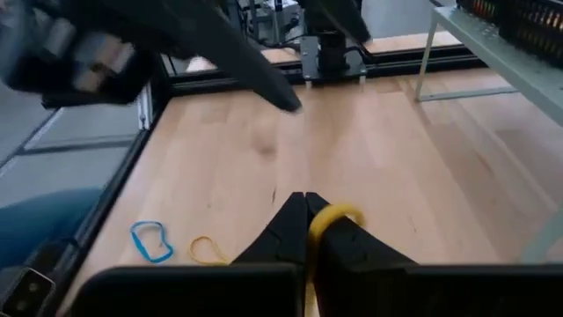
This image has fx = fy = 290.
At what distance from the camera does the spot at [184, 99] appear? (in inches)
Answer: 23.8 inches.
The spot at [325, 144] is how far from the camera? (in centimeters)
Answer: 45.1 centimeters.
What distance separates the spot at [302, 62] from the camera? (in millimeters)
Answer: 606 millimeters.
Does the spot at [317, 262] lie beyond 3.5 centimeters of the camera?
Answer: Yes.
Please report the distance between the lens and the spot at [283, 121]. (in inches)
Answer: 19.9 inches.
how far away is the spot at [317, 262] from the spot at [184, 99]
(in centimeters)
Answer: 58.4 centimeters.
